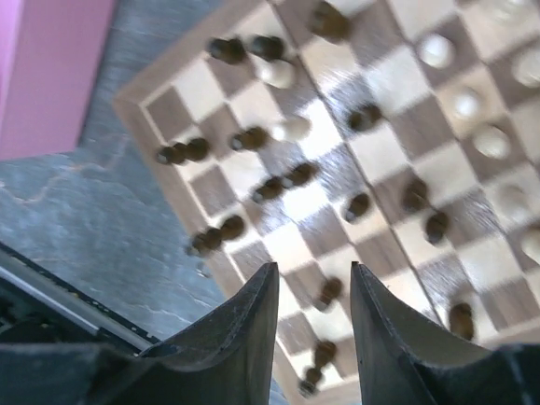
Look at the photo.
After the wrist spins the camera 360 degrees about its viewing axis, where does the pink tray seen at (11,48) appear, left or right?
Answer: Left
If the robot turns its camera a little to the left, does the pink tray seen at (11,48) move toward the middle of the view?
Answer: Yes
